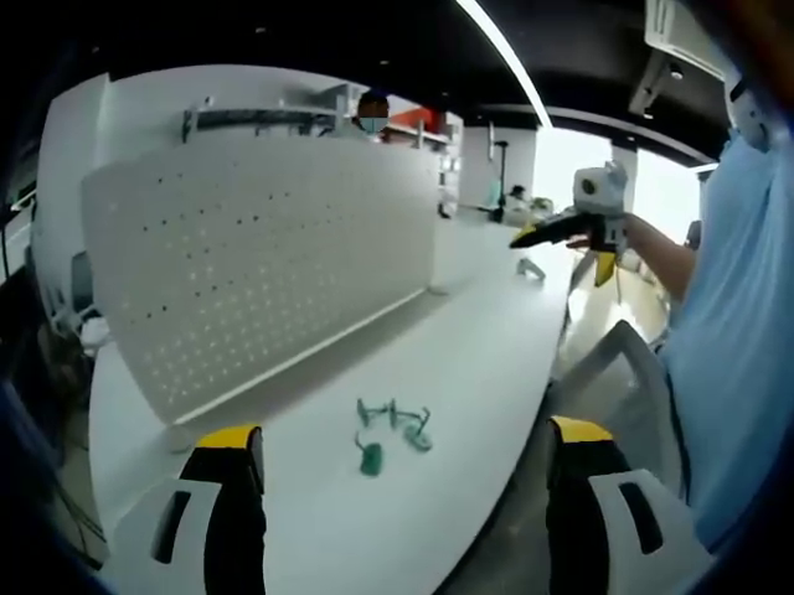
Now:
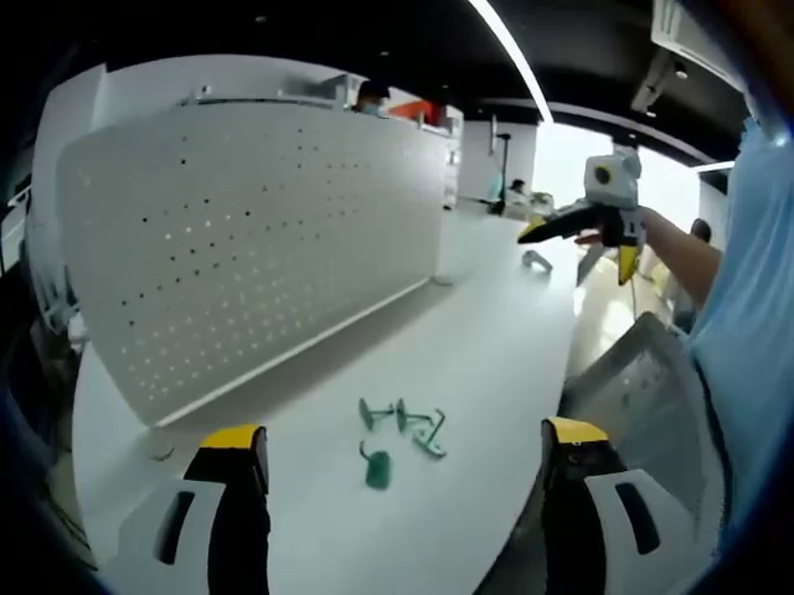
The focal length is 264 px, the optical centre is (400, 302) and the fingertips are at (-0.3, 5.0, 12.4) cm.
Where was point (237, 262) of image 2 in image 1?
[248, 278]
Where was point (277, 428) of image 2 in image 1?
[280, 426]
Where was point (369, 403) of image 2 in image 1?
[365, 402]
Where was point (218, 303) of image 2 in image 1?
[232, 314]
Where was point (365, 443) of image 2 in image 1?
[361, 436]
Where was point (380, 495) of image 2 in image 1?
[372, 483]
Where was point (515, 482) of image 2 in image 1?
[494, 471]
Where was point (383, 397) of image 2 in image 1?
[379, 397]
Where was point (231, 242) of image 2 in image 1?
[242, 260]
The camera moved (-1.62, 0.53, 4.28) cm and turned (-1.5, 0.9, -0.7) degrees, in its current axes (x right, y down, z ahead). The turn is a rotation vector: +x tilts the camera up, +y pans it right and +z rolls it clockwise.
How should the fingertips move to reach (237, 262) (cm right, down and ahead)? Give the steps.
Match in image 1: (248, 278)
Lens distortion: too large to triangulate
Depth by eye ≈ 27.6 cm
Right of the camera ≈ -19.9 cm
Down from the camera ≈ -4.9 cm
From the fingertips = (right, down, depth) - fingertips = (-19.9, -4.9, 27.6) - (-0.3, 5.0, 12.4) = (-19.6, -9.9, 15.2) cm
Is that point where the fingertips would close? no
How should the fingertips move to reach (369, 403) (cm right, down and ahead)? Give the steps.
Match in image 1: (365, 402)
Lens distortion: small
Without the rotation = (365, 402) rotated by (1.5, -0.9, 0.7) degrees = (360, 394)
Shift in x = 360 - 369 = -9 px, too small to triangulate
Depth by eye ≈ 31.9 cm
Right of the camera ≈ -4.0 cm
Down from the camera ≈ 12.9 cm
From the fingertips = (right, down, depth) - fingertips = (-4.0, 12.9, 31.9) - (-0.3, 5.0, 12.4) = (-3.7, 7.9, 19.5) cm
Is that point where the fingertips would close? no
